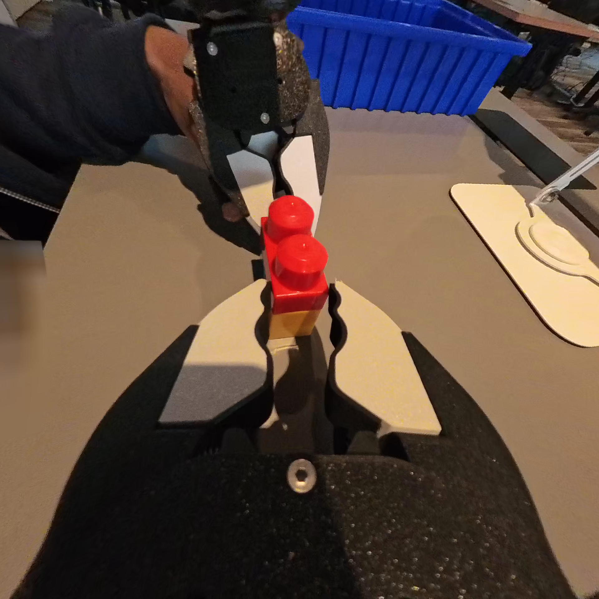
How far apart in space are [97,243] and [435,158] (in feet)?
1.397

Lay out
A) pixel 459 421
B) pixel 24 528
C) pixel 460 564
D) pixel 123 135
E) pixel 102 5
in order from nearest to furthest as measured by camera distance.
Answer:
pixel 460 564, pixel 459 421, pixel 24 528, pixel 123 135, pixel 102 5

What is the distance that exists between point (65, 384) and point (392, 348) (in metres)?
0.182

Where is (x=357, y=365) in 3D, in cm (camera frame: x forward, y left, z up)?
(8.0, -1.8, -2.1)

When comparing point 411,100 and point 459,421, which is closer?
point 459,421

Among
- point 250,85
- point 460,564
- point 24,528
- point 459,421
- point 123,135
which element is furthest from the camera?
point 123,135

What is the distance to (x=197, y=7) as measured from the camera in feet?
0.407

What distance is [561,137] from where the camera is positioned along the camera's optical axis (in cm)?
267.9

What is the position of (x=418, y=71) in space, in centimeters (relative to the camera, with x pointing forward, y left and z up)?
(38.7, -18.3, 35.0)

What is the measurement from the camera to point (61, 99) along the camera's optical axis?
0.205 metres

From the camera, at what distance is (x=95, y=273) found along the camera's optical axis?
18.8 centimetres

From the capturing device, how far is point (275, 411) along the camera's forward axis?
157 mm

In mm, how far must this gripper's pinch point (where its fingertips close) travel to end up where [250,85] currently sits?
128

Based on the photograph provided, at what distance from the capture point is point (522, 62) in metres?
1.765

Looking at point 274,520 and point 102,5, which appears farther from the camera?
point 102,5

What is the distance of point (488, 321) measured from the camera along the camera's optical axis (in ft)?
0.720

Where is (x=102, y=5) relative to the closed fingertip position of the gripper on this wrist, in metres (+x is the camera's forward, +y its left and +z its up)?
(1.556, 1.336, 1.980)

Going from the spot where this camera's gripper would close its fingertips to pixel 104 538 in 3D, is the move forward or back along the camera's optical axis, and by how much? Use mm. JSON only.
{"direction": "back", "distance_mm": 103}

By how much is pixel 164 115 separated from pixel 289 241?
7.61 inches

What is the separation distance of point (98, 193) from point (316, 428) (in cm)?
27.4

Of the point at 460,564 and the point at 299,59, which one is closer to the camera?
the point at 460,564

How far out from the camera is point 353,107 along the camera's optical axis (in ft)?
1.338

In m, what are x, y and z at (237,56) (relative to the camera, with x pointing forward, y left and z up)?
(0.148, 0.036, 0.143)

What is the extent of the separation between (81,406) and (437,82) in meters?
0.605

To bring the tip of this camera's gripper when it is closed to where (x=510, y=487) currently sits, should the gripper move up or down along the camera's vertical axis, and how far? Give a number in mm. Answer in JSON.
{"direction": "down", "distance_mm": 48}

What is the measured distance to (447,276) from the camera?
0.793ft

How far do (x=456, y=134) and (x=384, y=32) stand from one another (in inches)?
7.61
